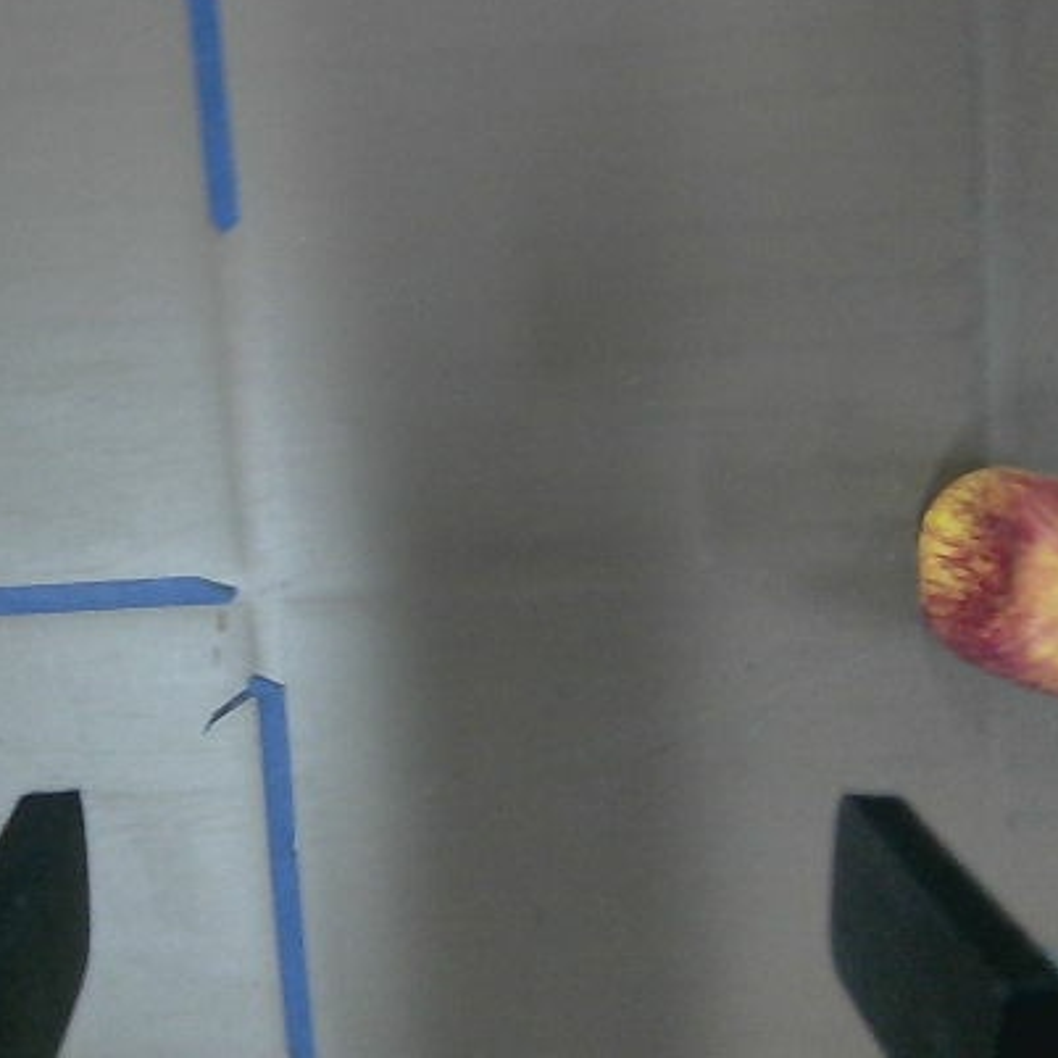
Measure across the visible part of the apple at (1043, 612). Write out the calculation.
True span ≈ 6.0 cm
Edges: (1043, 475), (1043, 690)
Apparent span = 690 − 475 = 215 px
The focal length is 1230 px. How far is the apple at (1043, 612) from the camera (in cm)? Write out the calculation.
Depth = focal length × true span ÷ apparent span = 1230 × 6.0 ÷ 215 = 34.3 cm
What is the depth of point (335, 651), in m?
0.41
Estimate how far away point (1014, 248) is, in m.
0.38
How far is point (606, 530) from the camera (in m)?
0.40
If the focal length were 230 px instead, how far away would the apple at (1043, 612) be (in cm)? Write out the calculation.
Depth = focal length × true span ÷ apparent span = 230 × 6.0 ÷ 215 = 6.4 cm
